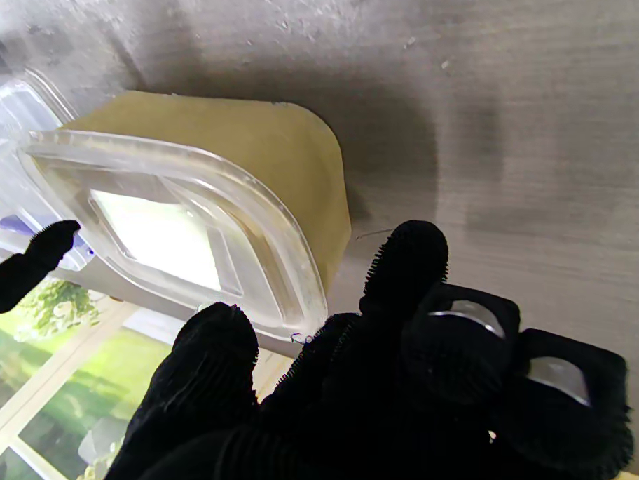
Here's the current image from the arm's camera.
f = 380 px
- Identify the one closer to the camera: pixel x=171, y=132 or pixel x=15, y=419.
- Looks like pixel x=171, y=132.
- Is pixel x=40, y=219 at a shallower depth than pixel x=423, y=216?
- No.
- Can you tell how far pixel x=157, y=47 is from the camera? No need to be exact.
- It's 7 inches away.
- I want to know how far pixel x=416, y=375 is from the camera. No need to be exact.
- 3 inches.
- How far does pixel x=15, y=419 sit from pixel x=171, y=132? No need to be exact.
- I get 20 inches.
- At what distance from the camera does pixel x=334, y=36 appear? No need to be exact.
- It's 5 inches away.
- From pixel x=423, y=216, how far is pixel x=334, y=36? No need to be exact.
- That's roughly 3 inches.
